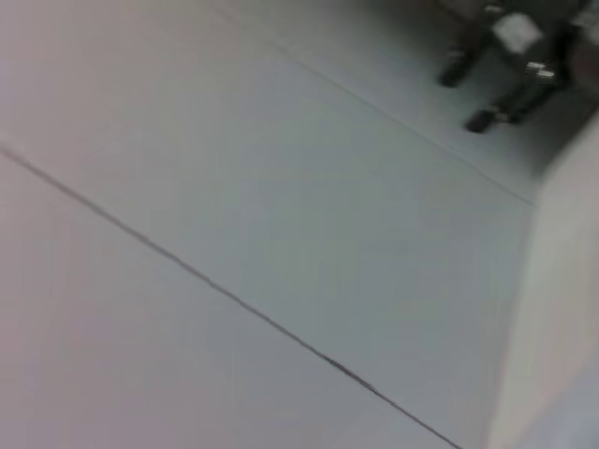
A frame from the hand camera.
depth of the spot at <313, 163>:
26.9 inches
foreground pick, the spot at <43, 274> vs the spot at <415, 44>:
The spot at <43, 274>
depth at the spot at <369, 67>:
33.3 inches
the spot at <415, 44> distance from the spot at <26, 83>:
23.4 inches
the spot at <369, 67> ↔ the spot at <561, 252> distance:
15.2 inches
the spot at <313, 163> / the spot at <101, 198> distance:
9.9 inches
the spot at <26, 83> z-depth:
23.8 inches
